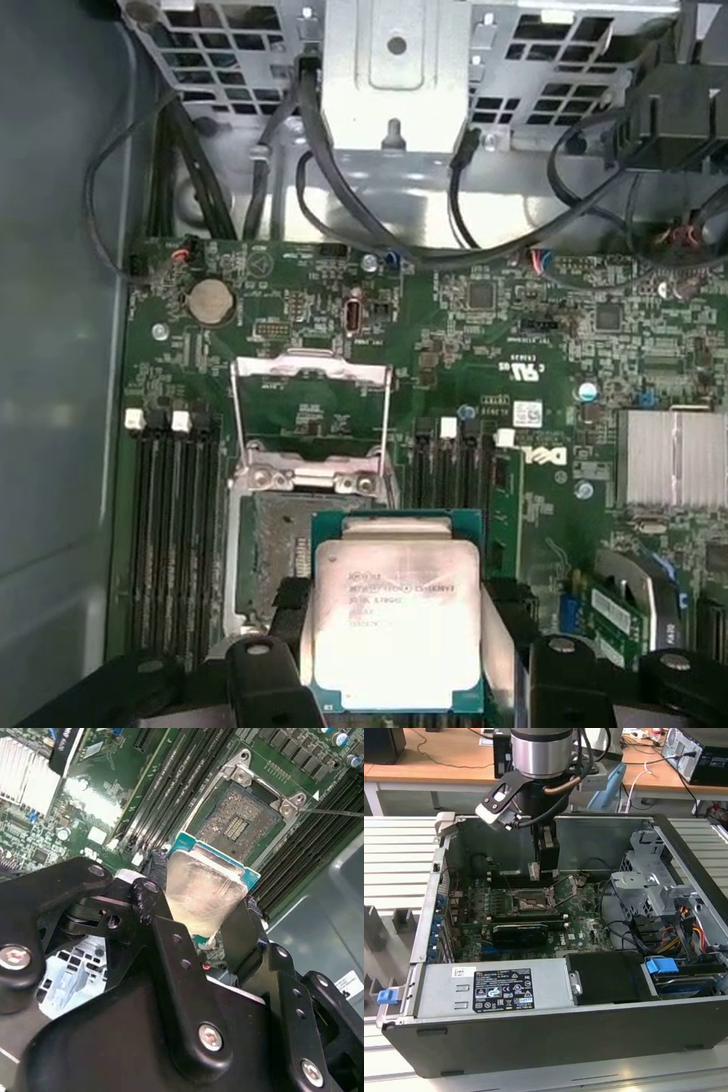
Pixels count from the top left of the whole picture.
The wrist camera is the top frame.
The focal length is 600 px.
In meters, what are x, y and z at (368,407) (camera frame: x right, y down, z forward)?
(0.002, 0.020, 0.272)

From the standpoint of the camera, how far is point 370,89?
0.649 feet

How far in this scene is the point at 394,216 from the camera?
292mm

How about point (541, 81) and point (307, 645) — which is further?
point (541, 81)

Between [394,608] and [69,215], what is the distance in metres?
0.186

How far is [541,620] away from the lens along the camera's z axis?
26.4 centimetres

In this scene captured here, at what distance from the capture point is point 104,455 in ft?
0.868

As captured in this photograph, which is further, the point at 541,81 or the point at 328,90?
the point at 541,81

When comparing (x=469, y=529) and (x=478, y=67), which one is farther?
(x=478, y=67)

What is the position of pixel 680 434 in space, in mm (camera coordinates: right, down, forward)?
(137, 31, 258)

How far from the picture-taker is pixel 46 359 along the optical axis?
8.53 inches

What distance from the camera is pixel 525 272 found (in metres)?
0.275

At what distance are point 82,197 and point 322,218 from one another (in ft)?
0.349

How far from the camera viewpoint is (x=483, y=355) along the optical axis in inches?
10.74

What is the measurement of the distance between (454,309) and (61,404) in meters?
0.168

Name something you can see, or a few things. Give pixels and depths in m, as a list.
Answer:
- open socket (273,554): 0.265 m
- case wall (6,380): 0.193 m

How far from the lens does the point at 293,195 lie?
294mm

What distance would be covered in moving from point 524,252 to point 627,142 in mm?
70
